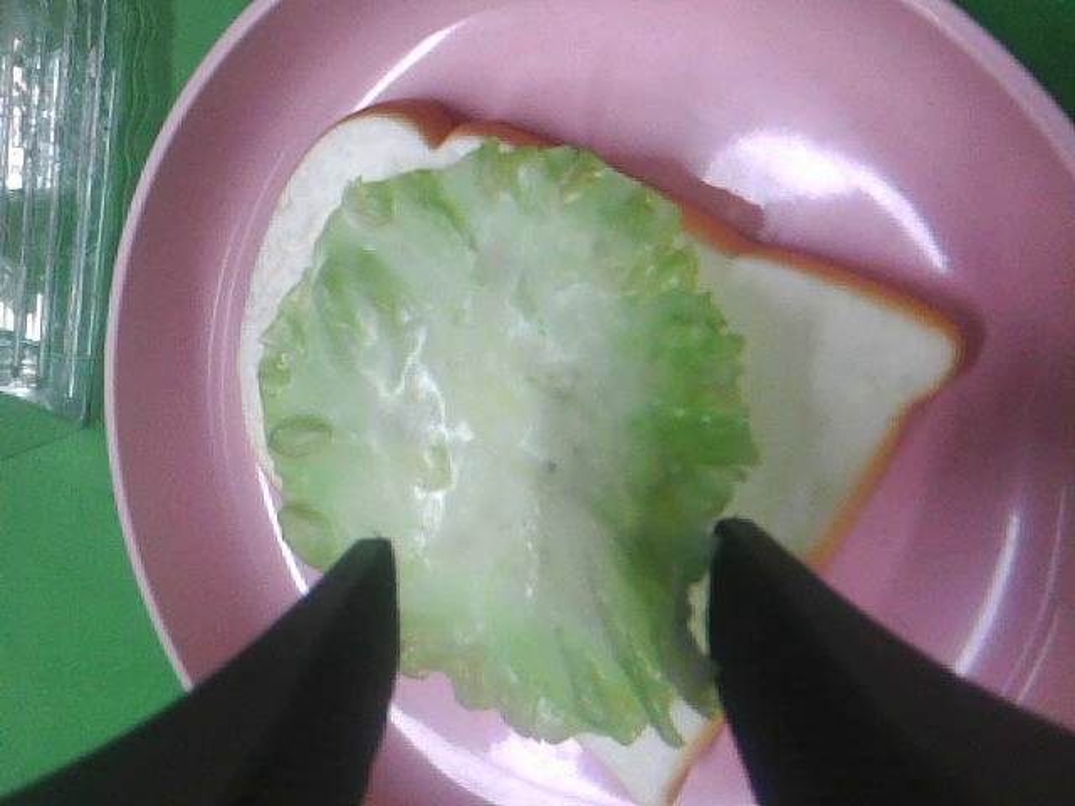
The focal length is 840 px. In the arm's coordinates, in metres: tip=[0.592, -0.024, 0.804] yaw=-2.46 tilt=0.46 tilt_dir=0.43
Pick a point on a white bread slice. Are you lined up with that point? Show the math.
White bread slice: pixel (823, 385)
Spot straight below the gripper: (610, 512)
Offset right in the image: about 0.031 m
Offset up in the image: about 0.022 m
Image right, in the arm's axes = (cos(yaw), sin(yaw)) = (cos(-2.46), sin(-2.46)) = (-0.777, -0.630)
Image up, in the arm's axes = (-sin(yaw), cos(yaw)) = (0.630, -0.777)
Move = offset right * image right + offset up * image up = 0.031 * (-0.777, -0.630) + 0.022 * (0.630, -0.777) = (-0.010, -0.037) m
Target = tip + move = (0.592, -0.024) + (-0.010, -0.037) = (0.582, -0.061) m
Distance to move = sqrt((-0.010)^2 + (-0.037)^2) = 0.038 m
Lined up (within 0.02 m)? 0.038 >= 0.02, so no
